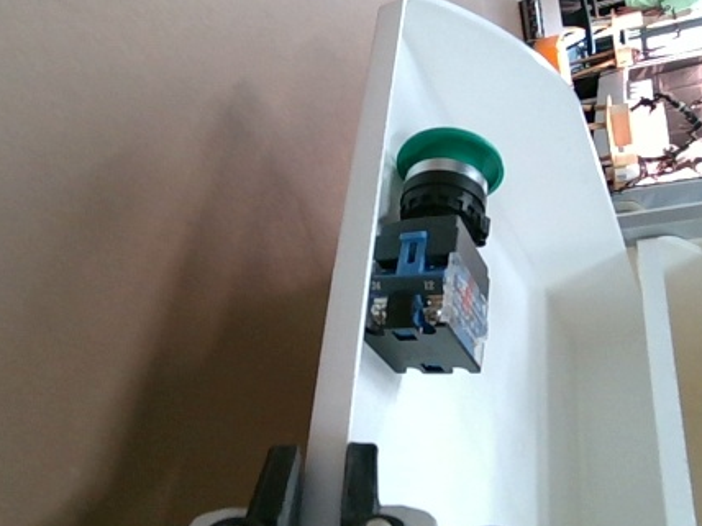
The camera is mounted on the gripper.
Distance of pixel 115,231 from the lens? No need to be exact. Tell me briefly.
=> Roughly 209 mm.
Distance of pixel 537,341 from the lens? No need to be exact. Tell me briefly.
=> Roughly 357 mm.
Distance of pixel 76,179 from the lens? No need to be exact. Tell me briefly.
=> Roughly 197 mm.
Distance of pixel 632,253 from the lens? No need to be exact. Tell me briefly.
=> Roughly 376 mm.
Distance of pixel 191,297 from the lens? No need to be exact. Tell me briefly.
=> Roughly 238 mm.
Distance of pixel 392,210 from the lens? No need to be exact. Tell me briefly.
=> Roughly 246 mm.
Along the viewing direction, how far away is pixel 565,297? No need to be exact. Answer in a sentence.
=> Its depth is about 386 mm.
